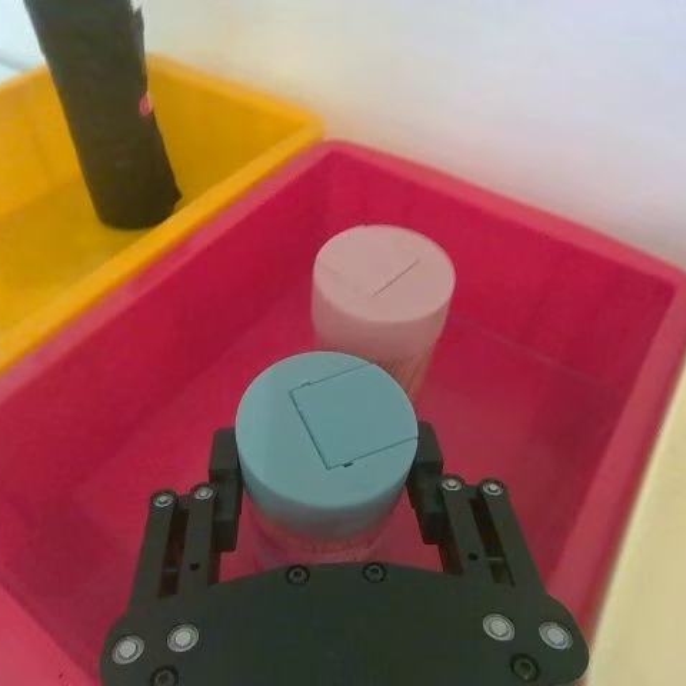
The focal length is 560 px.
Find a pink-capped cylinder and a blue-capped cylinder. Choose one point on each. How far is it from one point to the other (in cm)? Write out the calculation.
Pink-capped cylinder: at (383, 286), depth ~ 19.0 cm
Blue-capped cylinder: at (326, 430), depth ~ 15.3 cm
Offset in the image plane ~ 4.8 cm
Depth offset = 19.0 - 15.3 = 3.7 cm
Straight-line distance = sqrt(offset in the image plane**2 + depth offset**2) = sqrt(4.8**2 + 3.7**2) = 6.1 cm
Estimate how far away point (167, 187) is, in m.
0.326
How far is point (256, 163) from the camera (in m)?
0.265
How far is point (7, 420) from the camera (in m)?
0.181
